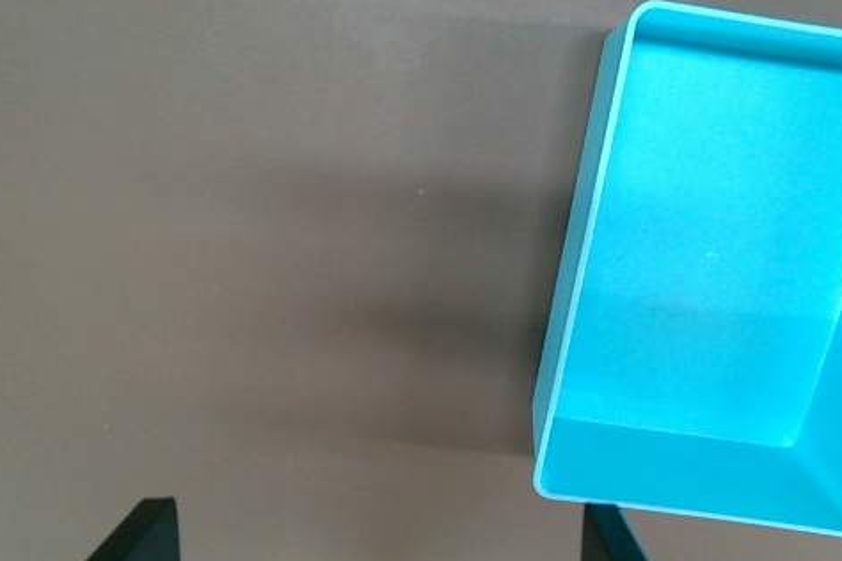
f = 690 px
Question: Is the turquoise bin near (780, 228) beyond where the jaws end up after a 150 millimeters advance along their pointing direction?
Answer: Yes

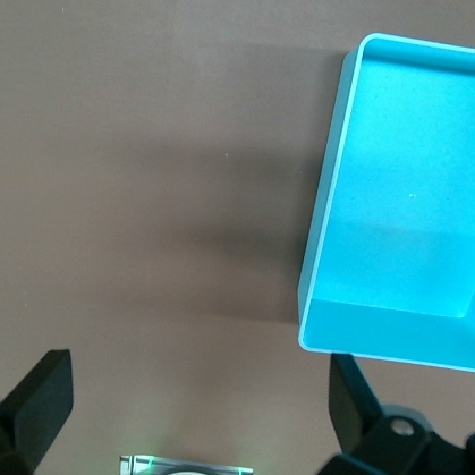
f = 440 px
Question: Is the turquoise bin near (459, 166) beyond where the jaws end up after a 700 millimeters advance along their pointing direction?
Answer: No

